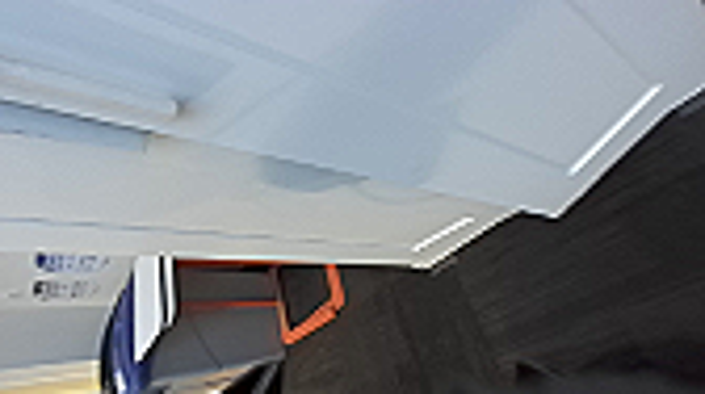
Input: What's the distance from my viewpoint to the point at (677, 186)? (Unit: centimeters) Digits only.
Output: 72.4
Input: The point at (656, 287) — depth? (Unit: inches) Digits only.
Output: 28.6
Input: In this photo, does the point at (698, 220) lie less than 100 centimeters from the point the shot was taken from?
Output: yes
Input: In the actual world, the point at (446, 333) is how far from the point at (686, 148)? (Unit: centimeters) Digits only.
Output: 73.1
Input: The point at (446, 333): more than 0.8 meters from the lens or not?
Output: yes
